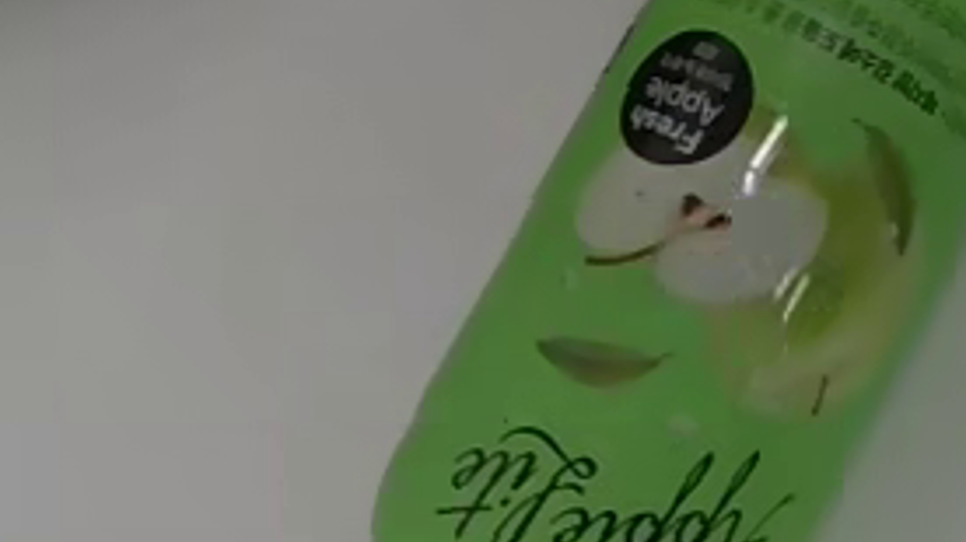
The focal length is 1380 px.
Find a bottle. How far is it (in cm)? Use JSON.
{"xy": [729, 257], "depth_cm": 19.4}
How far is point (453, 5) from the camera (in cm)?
31.3
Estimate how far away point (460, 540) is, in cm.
19.2
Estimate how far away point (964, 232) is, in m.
0.21
